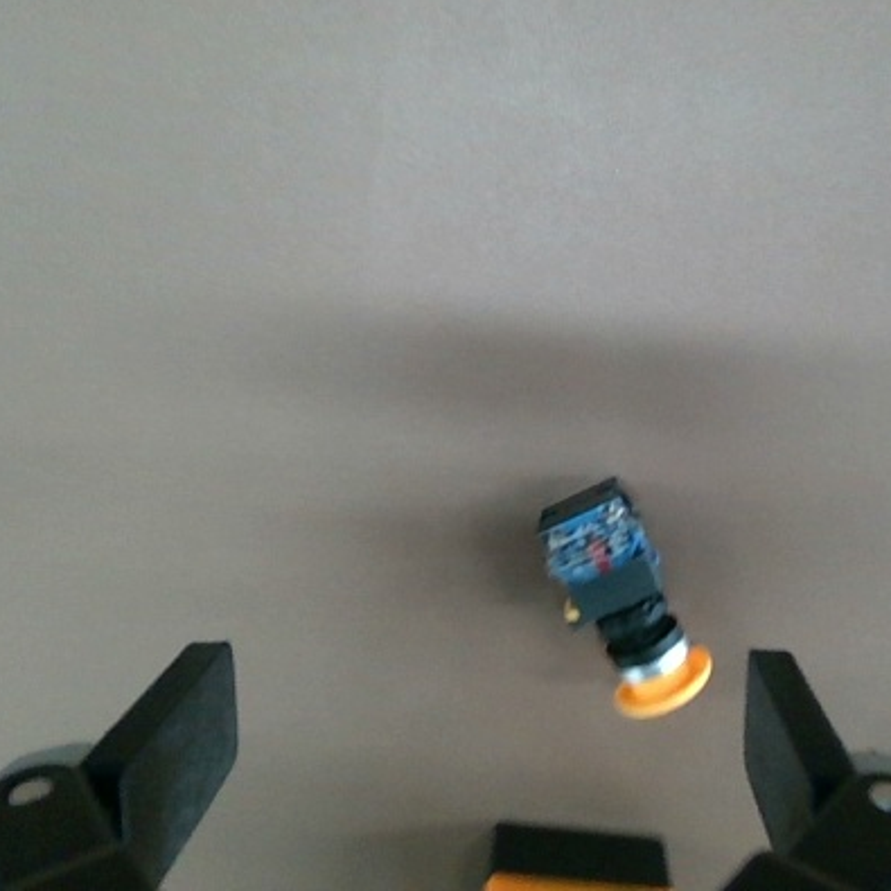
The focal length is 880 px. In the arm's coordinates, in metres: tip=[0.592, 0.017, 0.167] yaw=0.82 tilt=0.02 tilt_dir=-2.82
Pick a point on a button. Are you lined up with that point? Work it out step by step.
Button: pixel (621, 598)
Spot straight below the gripper: (532, 463)
Error right in the image ≈ 0.032 m
Error up in the image ≈ -0.041 m
Image right, in the arm's axes = (cos(yaw), sin(yaw)) = (cos(0.82), sin(0.82)) = (0.682, 0.731)
Image up, in the arm's axes = (-sin(yaw), cos(yaw)) = (-0.731, 0.682)
Move = error right × image right + error up × image up = 0.032 × (0.682, 0.731) + (-0.041) × (-0.731, 0.682) = (0.052, -0.005) m
Goal = tip + move = (0.592, 0.017) + (0.052, -0.005) = (0.644, 0.012) m
Length of the move = √(0.052² + (-0.005)²) = 0.052 m
Lined up (within 0.02 m)? 0.052 ≥ 0.02, so no
